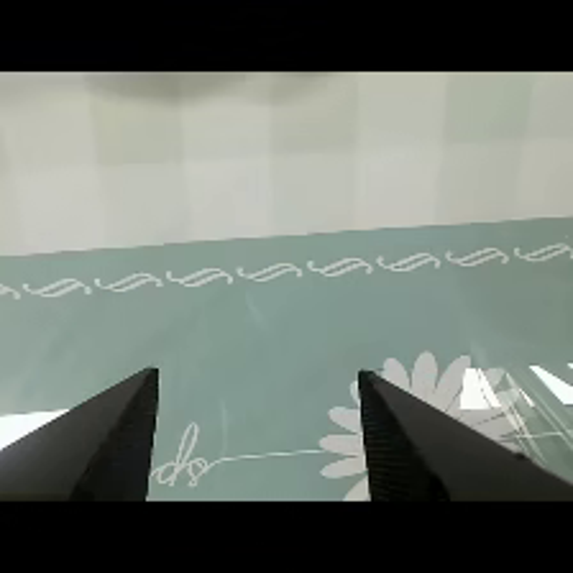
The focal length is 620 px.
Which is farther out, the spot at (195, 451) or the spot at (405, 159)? the spot at (195, 451)
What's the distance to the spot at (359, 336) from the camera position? 0.325 m
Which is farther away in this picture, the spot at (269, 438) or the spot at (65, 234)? the spot at (269, 438)
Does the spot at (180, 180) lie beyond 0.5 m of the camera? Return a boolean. false
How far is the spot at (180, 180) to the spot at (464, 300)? 0.158 m
